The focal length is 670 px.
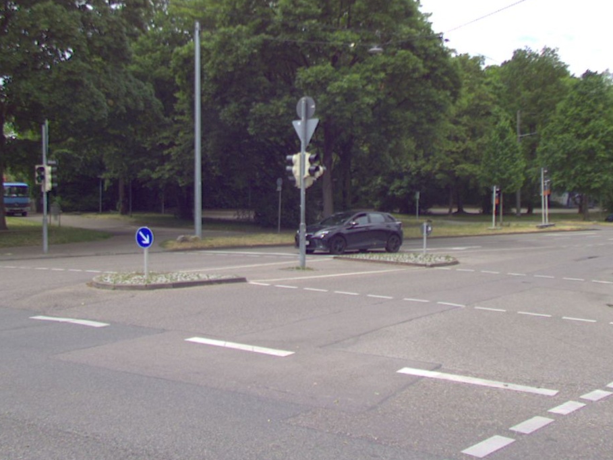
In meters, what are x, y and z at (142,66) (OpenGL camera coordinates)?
(-9.80, 9.48, -39.23)

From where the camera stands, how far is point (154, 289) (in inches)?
501

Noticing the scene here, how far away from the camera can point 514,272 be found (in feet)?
60.7

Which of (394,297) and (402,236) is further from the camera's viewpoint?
(402,236)

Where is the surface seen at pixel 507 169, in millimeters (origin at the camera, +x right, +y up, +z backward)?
(12376, 3660, -42669)

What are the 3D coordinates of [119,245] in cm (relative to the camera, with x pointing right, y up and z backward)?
(-759, -62, -2684)

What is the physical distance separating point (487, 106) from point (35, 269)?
145 ft

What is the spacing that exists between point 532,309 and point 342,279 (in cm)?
482

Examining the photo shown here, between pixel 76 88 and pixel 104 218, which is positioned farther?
pixel 104 218

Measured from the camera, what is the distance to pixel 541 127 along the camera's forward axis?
6201 centimetres

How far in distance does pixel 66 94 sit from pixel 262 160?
19.2 m

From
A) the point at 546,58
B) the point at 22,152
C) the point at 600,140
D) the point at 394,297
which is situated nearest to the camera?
the point at 394,297

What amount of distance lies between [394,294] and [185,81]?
24.5 metres

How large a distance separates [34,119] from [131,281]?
22.2m

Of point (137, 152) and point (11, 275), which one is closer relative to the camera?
point (11, 275)

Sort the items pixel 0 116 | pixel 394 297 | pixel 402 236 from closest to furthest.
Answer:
pixel 394 297 < pixel 402 236 < pixel 0 116

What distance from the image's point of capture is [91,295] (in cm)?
1203

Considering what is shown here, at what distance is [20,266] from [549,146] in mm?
45225

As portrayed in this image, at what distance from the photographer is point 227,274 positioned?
47.6 ft

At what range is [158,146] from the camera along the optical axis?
4676cm

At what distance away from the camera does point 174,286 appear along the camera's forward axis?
1305 centimetres

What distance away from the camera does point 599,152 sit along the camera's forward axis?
51.5 metres

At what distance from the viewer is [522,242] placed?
32.3 m
